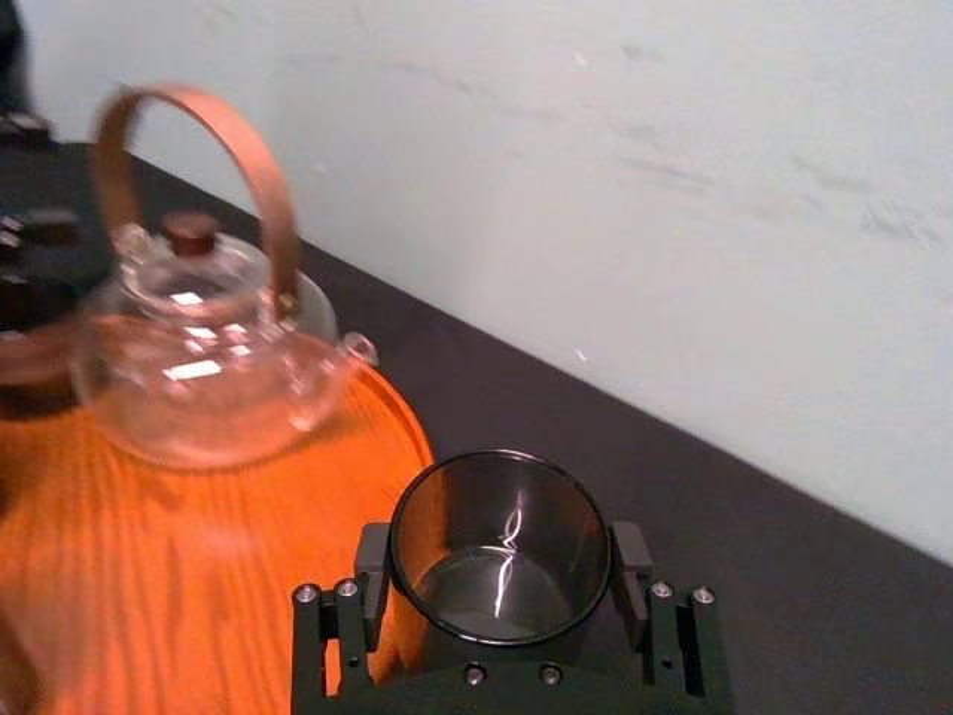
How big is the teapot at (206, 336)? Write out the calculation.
Actual span ≈ 18.8 cm
Edge pixels: (98, 132), (270, 455)
Span in pixels = sqrt((270 - 98)^2 + (455 - 132)^2) = 366 px
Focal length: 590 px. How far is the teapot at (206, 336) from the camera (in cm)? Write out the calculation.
Depth = focal length * actual span / span in pixels = 590 * 18.8 / 366 = 30.3 cm
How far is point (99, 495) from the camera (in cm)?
30.4
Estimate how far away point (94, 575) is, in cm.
26.7
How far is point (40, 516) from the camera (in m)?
0.288
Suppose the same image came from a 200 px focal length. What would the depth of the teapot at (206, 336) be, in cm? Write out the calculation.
Depth = focal length * actual span / span in pixels = 200 * 18.8 / 366 = 10.3 cm
